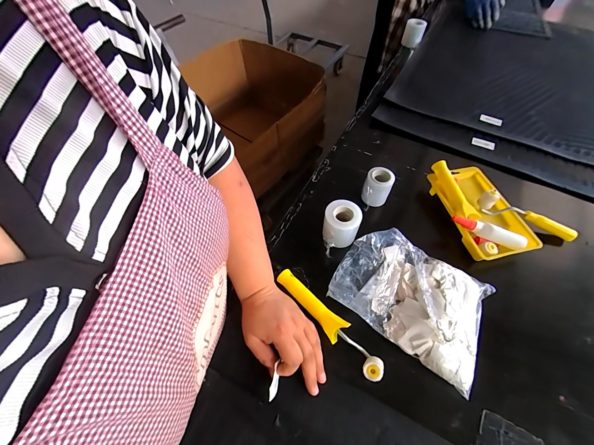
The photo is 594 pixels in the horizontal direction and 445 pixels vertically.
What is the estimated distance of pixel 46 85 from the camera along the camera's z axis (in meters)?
0.152

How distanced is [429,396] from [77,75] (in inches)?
19.68

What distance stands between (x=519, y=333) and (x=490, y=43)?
35.75 inches

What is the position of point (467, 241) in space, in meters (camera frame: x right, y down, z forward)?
(0.312, 0.035, 0.485)

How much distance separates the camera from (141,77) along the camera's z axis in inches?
8.86

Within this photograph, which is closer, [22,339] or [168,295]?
[22,339]

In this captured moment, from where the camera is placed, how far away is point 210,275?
0.890 feet

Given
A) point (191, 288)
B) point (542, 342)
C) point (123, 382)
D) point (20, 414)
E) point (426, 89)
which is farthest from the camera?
point (426, 89)

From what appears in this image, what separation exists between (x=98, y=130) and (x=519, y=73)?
1.052 metres

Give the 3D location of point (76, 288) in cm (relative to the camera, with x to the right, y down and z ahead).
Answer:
(-13.8, 4.1, 16.6)

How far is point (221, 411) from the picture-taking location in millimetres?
348

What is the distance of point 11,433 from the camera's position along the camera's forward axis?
0.439 feet

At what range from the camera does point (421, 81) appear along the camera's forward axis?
0.771 m

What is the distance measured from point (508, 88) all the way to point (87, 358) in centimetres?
105.1

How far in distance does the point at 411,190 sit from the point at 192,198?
51.2 centimetres

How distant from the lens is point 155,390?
0.203 meters

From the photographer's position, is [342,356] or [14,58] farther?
[342,356]

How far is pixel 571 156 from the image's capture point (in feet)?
2.045

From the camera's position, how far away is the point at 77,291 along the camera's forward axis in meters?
0.167

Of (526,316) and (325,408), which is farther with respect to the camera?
(526,316)

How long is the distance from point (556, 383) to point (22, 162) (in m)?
0.626

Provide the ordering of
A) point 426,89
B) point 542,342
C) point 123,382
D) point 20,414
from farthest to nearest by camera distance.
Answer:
point 426,89, point 542,342, point 123,382, point 20,414

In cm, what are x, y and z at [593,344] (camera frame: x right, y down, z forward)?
(45.6, 18.8, 40.8)
